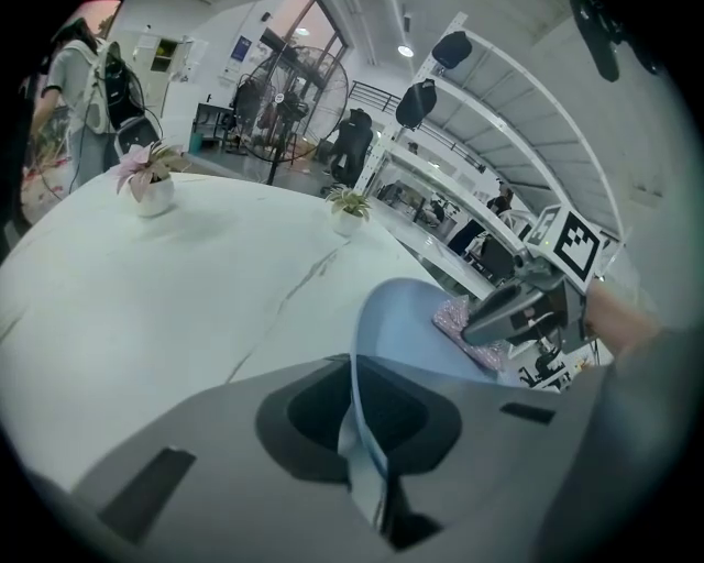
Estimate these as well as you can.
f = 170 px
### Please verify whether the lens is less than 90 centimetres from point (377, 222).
yes

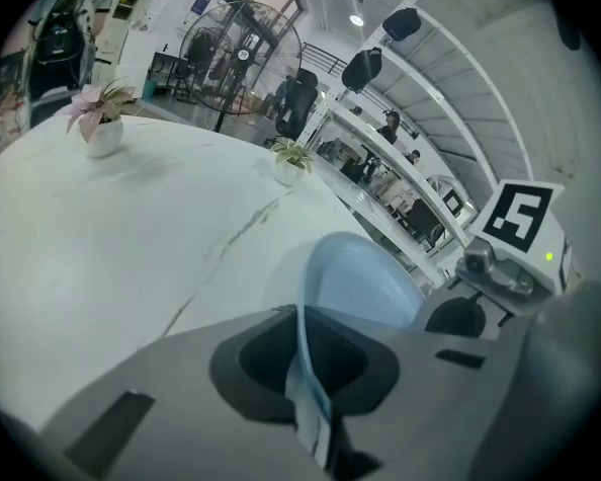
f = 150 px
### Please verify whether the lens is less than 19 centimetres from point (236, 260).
yes

